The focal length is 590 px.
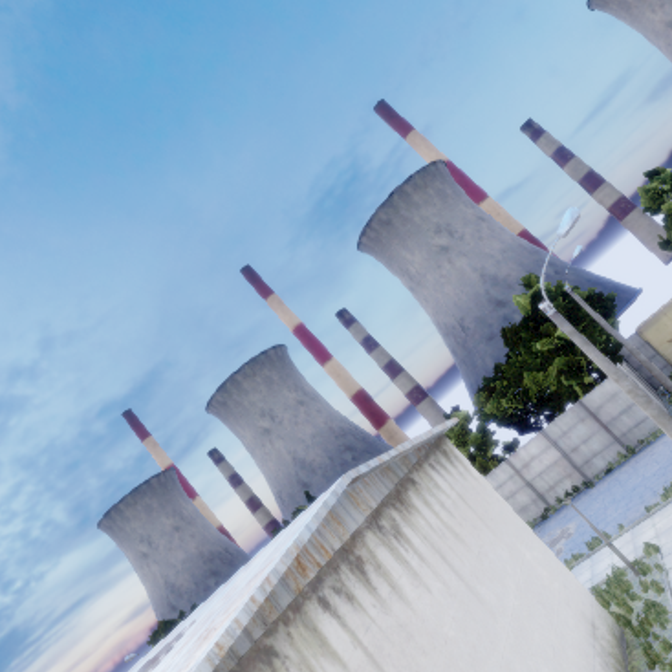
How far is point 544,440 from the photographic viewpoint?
35.0 m

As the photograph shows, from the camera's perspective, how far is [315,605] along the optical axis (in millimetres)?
9995

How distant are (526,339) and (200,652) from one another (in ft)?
117

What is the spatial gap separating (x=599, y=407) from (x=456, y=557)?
22522 millimetres

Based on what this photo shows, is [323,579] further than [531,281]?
No

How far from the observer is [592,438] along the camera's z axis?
112 feet

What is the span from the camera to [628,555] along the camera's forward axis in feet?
74.5

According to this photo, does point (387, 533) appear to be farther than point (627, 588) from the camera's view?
No

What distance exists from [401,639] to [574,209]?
38.0 ft

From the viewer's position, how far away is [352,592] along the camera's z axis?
35.8 feet

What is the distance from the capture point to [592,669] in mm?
15276

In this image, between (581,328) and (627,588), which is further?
(581,328)

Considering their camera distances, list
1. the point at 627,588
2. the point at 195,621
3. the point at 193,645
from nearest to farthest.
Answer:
the point at 193,645, the point at 195,621, the point at 627,588

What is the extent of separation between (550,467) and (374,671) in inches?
1100

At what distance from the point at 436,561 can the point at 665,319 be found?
32927 mm

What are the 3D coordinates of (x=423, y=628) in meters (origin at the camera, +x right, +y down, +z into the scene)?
(1.70, 5.77, 11.61)

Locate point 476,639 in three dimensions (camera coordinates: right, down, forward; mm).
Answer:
(2969, 6473, 12611)

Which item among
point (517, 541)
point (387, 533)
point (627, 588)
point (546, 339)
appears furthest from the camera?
point (546, 339)

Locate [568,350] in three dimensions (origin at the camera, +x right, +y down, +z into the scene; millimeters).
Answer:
(14095, 942, 36471)

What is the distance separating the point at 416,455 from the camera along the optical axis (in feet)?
56.9

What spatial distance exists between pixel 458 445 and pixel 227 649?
32914mm

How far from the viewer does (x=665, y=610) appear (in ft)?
57.8

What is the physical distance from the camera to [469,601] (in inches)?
533
